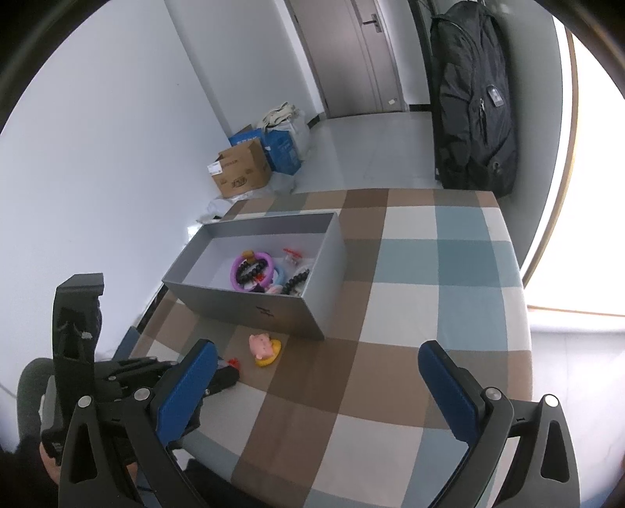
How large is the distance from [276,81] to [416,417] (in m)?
2.201

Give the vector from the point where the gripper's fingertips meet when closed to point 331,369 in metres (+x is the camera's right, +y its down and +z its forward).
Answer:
(0.009, 0.041, 0.053)

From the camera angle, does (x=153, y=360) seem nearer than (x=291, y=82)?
Yes

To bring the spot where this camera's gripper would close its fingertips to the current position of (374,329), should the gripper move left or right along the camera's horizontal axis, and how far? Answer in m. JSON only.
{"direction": "right", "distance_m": 0.045}

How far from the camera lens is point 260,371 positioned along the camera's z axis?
7.76 inches

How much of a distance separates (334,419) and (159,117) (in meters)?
1.295

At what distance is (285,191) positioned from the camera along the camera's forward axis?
120.0 centimetres

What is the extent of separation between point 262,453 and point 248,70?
6.394ft

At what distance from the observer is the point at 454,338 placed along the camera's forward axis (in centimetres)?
16.5

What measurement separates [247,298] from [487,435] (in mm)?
175

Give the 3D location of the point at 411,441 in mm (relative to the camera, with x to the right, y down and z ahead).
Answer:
(64, 116, 126)

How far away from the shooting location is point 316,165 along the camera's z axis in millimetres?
1447

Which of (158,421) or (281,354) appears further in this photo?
(281,354)

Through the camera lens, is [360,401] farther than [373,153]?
No

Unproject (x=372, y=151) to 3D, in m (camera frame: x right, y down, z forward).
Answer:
(0.345, -0.773, 1.391)

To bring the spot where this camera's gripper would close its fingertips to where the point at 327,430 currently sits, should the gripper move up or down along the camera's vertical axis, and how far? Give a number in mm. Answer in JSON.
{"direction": "down", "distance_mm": 79}

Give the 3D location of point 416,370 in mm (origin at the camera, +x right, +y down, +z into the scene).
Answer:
(74, 74, 160)

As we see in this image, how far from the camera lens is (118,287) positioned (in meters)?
0.760

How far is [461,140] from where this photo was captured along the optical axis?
0.343 meters

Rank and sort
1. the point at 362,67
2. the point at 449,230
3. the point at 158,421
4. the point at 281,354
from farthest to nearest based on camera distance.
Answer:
1. the point at 362,67
2. the point at 449,230
3. the point at 281,354
4. the point at 158,421

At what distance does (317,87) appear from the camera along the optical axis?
1.945 m

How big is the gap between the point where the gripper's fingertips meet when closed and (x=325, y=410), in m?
0.075

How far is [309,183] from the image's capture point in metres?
1.303

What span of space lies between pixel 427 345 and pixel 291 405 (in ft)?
0.411

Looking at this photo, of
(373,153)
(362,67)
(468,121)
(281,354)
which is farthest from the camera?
(362,67)

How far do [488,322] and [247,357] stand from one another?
8.57 inches

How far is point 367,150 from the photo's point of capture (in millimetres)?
1422
